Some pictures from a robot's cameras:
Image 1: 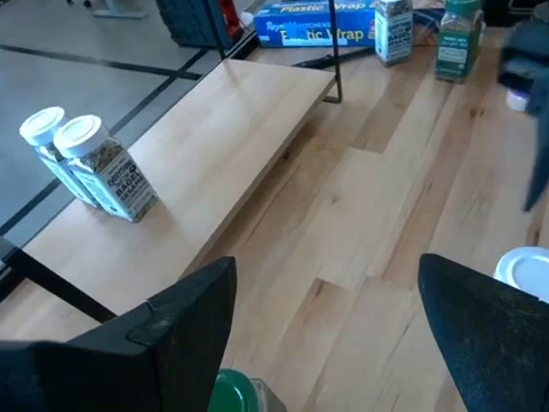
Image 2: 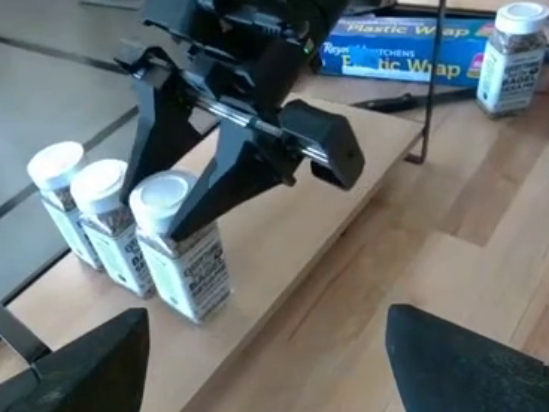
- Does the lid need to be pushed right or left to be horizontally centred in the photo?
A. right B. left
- A.
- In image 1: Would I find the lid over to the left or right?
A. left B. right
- B.
